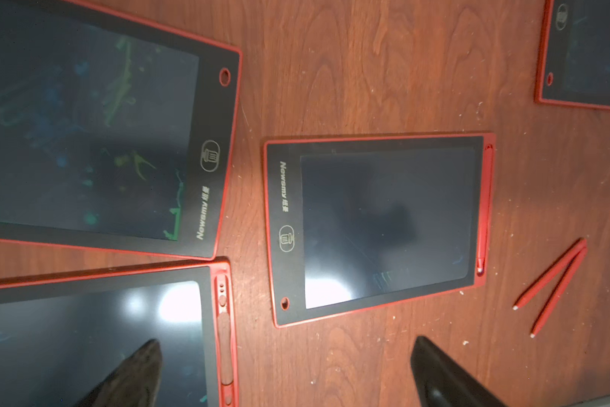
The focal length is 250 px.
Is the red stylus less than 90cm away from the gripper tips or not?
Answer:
Yes
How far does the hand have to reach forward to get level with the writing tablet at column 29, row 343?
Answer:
Approximately 5.0cm
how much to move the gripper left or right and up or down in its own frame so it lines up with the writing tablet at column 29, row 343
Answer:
Left 17.6cm, down 6.9cm
